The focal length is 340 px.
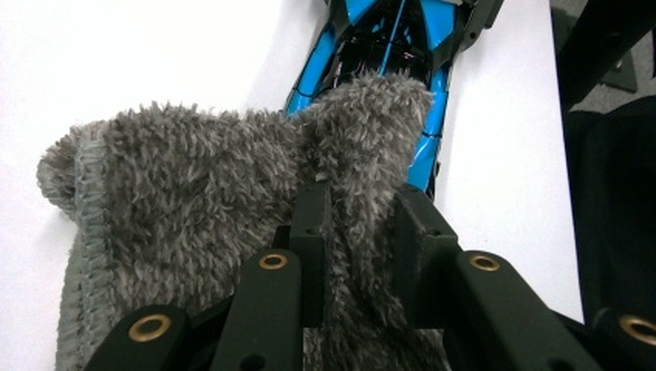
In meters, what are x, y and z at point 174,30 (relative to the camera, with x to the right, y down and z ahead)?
(-0.081, -0.082, 0.174)

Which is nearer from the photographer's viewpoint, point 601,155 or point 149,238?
point 149,238

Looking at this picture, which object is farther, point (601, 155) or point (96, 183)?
point (601, 155)

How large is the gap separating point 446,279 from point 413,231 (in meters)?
0.012

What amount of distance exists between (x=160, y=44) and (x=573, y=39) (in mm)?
444

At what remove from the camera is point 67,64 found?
0.159 metres

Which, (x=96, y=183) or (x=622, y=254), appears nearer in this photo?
(x=96, y=183)

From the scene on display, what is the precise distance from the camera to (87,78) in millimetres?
157

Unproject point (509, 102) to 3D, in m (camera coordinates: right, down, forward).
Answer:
(0.098, -0.045, 0.180)

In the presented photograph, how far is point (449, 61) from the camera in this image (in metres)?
0.155

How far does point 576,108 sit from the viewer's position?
41.66 inches

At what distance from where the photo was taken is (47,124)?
0.145 m

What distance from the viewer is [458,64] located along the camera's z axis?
18.6 centimetres

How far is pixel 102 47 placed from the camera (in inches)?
6.49

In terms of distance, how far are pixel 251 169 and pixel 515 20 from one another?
199 mm

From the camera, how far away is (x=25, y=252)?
4.87 inches

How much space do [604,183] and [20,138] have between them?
1.148 ft

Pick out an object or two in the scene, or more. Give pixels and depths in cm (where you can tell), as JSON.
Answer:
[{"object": "car", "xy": [437, 90]}, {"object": "cloth", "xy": [234, 176], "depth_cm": 9.8}]
